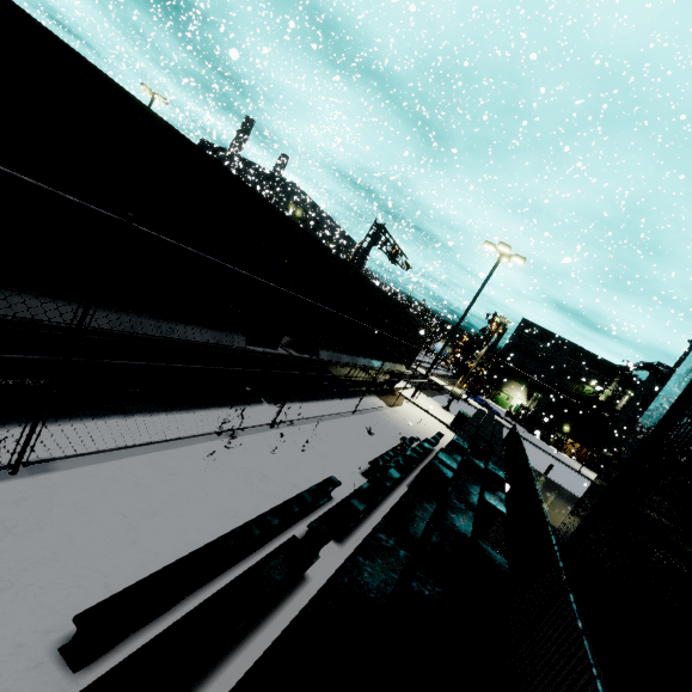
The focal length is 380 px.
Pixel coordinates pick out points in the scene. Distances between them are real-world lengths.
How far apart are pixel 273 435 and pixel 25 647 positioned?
5.81m

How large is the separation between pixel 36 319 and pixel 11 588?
2653mm

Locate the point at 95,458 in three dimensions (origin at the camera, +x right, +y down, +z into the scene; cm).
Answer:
(-339, 153, 501)

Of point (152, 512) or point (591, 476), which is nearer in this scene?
point (152, 512)

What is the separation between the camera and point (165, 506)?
4.91 meters

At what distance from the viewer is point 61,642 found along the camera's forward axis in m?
2.96

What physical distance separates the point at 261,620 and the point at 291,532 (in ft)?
5.51

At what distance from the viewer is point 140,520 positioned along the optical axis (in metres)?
4.48

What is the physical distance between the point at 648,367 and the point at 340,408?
48.1 meters

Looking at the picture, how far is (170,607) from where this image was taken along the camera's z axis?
145 inches

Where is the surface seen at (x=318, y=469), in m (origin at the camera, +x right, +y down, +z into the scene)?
(-0.61, 2.73, 8.26)

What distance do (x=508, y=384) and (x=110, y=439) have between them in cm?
6906

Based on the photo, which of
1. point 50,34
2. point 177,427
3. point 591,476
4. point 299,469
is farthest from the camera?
point 591,476

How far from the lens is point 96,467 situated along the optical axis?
4.87m

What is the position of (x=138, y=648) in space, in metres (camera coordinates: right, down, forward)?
(-1.66, 2.42, 2.92)

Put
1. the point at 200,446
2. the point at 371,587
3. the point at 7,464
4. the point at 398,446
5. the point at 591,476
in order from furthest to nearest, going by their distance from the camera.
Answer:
1. the point at 591,476
2. the point at 398,446
3. the point at 200,446
4. the point at 7,464
5. the point at 371,587

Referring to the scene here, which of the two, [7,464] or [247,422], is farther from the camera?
[247,422]

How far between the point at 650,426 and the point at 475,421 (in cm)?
348

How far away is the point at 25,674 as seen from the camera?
2.67 metres

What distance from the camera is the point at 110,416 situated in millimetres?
5723

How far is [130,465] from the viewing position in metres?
5.25

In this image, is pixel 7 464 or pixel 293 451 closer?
pixel 7 464

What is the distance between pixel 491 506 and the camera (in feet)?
13.2
